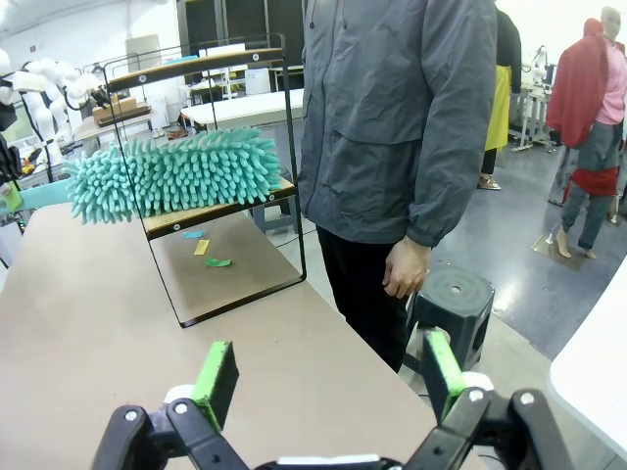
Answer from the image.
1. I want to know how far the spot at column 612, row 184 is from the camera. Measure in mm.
1469
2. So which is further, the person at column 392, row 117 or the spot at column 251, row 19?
spot at column 251, row 19
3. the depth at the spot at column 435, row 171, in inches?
19.2
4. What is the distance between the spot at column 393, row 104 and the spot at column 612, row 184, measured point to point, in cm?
184.1
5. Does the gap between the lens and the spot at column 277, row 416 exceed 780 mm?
No.
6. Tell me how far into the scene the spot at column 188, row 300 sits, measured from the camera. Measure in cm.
53.3
